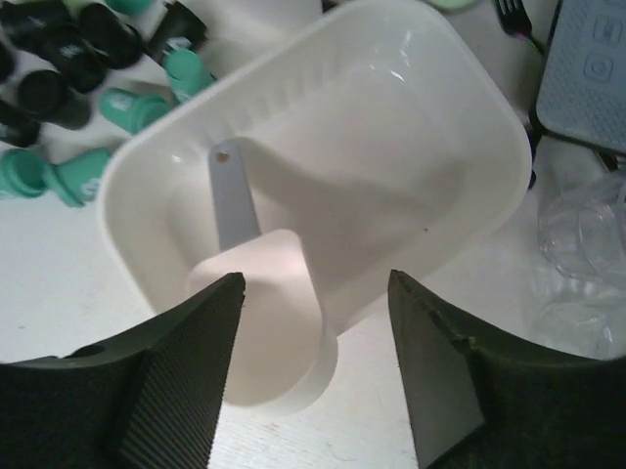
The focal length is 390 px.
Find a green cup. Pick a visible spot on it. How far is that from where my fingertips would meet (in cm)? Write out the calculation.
Where the fingertips would meet: at (301, 283), depth ~ 14.9 cm
Green cup: at (129, 109), depth ~ 26.3 cm
Forward = object depth - fingertip depth = 26.3 - 14.9 = 11.4 cm
Right of the fingertips ~ -12.3 cm
Down from the fingertips ~ -10.6 cm
Total distance = sqrt(forward**2 + right**2 + down**2) = sqrt(11.4**2 + (-12.3)**2 + (-10.6)**2) = 19.8 cm
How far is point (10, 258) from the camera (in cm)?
28.4
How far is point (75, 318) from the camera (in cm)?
28.0
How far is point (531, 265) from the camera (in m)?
0.284
